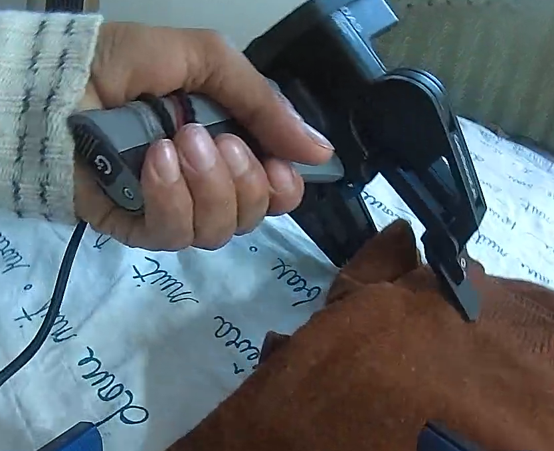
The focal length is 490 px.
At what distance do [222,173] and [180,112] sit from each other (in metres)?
0.031

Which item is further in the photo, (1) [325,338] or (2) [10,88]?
(1) [325,338]

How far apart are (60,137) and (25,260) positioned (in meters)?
0.117

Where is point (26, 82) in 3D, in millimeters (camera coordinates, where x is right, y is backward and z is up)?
(-91, -163, 56)

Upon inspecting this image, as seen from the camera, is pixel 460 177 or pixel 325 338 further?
pixel 460 177

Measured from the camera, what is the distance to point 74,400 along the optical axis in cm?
17.8

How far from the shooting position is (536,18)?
96.5 centimetres

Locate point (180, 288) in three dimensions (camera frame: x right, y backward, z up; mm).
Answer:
(-51, -258, -33)

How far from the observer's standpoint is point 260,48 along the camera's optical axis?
230 mm

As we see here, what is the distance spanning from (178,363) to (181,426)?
0.036m

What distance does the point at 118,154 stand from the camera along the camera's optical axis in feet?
0.545

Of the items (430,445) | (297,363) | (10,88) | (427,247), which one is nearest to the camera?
(430,445)

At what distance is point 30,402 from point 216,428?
77mm

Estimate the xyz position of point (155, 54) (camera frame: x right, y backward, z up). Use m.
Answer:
(-0.046, -0.181, 0.067)

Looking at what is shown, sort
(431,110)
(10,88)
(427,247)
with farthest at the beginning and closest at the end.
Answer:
(427,247) > (431,110) > (10,88)

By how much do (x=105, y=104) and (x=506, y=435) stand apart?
0.215 m

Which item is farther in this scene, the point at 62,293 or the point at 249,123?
the point at 62,293

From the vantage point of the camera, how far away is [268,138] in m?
0.202

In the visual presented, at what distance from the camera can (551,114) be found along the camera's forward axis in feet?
3.508

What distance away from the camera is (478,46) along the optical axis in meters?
0.996

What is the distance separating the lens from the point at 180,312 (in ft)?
0.794

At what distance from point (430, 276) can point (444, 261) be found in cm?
1.8

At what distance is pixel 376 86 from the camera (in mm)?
220
